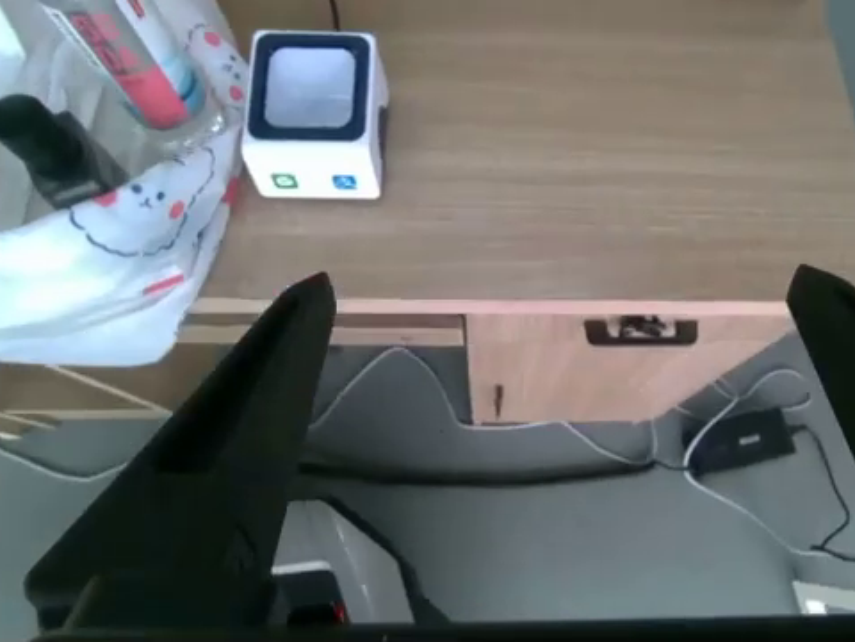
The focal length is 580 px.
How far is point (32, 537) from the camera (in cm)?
100.9
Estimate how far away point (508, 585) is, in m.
1.02
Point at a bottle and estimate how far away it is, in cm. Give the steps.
Pixel: (77, 172)
Opposite edges: (24, 160), (72, 115)
Apparent span = √((72 − 24)² + (160 − 115)²) = 66 px
Real span ≈ 3.8 cm
Depth = focal length × real span ÷ apparent span = 580 × 3.8 ÷ 66 = 33.4 cm
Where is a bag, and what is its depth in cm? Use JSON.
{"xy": [73, 284], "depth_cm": 34.1}
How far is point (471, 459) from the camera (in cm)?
110.4
